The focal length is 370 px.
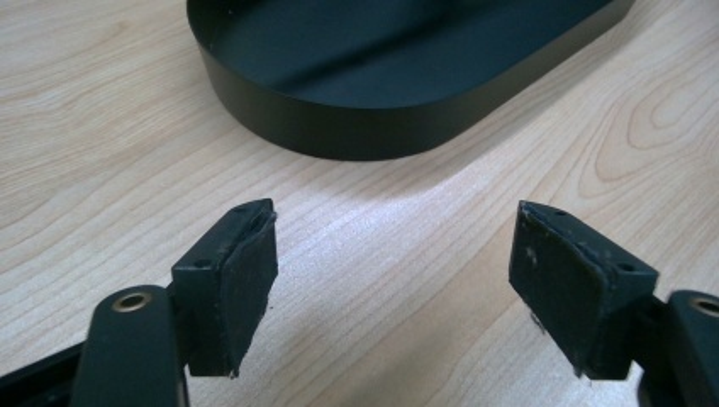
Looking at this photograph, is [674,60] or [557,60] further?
[674,60]

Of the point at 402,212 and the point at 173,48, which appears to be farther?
the point at 173,48

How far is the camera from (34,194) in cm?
13.9

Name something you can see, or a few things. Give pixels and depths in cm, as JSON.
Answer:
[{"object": "black oval tray", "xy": [339, 128], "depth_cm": 13.8}]

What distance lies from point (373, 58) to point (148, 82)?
0.111 metres

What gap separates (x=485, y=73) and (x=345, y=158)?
0.093m

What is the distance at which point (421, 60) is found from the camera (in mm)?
191

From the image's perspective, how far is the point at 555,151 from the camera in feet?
0.539

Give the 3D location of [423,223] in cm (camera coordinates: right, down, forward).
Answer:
(2.5, 0.8, 14.1)

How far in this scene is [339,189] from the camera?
14.8 cm

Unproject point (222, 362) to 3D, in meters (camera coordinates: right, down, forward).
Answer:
(-0.027, 0.032, 0.072)

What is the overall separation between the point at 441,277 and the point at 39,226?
14.7 cm

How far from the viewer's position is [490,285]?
0.423ft

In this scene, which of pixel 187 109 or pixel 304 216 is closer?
pixel 304 216

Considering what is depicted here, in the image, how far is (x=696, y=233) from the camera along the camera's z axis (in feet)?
0.475

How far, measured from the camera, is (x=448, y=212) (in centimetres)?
14.4

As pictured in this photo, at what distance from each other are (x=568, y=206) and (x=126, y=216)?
173mm

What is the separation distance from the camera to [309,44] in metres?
0.193
